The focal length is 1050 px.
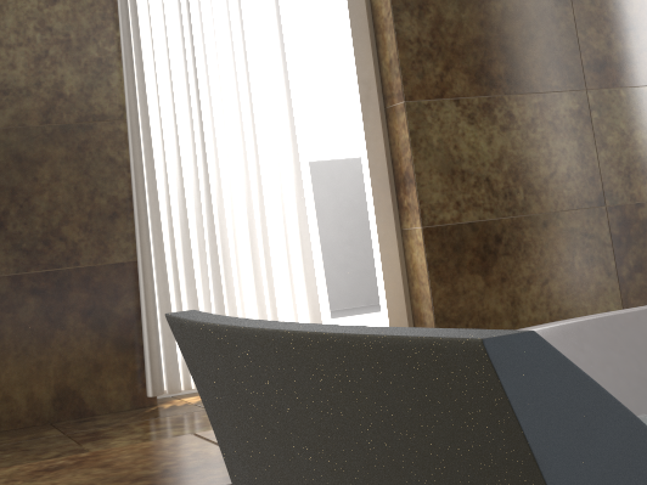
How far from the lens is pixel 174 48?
2.68 meters

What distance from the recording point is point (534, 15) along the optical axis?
10.5 ft

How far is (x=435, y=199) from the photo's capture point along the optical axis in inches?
119

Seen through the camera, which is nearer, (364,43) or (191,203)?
(191,203)

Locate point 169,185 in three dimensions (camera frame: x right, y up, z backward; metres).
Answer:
(-0.39, 0.15, -2.69)

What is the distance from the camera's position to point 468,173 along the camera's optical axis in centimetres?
307

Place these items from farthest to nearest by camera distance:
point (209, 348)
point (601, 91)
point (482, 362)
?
point (601, 91) → point (209, 348) → point (482, 362)

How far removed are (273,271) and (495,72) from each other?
0.93 meters

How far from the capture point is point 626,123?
10.8 feet

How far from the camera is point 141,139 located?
2.67 m

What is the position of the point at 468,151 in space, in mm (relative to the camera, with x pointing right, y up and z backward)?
(420, 267, -3071)

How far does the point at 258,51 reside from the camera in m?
2.78

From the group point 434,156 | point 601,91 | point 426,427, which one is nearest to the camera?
point 426,427

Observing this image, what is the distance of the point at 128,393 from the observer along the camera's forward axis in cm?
264

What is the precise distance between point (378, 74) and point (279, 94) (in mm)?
430

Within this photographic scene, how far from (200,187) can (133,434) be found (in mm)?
681

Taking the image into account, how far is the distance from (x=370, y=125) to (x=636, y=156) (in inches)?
34.2

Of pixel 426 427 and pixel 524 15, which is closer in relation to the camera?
pixel 426 427

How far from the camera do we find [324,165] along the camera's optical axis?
18.7 feet

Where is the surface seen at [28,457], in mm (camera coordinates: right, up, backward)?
(-583, -418, -2139)

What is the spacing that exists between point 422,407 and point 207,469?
92 centimetres

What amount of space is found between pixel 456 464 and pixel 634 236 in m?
3.09

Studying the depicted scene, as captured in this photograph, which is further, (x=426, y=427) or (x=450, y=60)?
(x=450, y=60)
